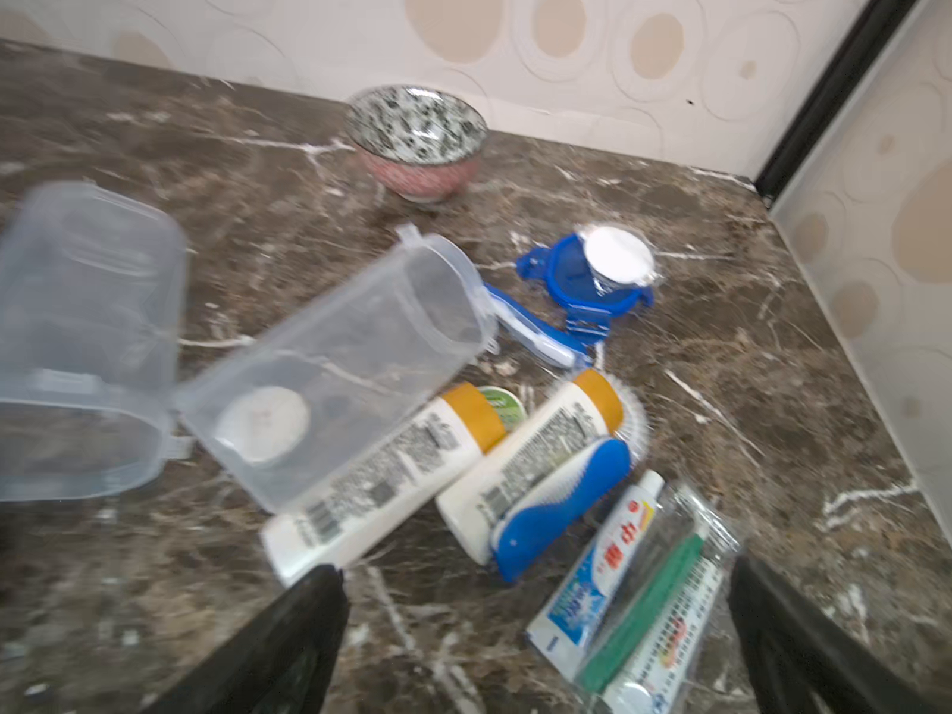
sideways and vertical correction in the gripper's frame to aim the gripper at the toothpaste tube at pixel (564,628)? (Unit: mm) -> 13 millimetres to the right, then 112 millimetres down.
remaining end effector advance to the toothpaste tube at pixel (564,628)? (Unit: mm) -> Approximately 57 millimetres.
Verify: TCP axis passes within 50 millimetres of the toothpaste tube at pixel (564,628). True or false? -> False.
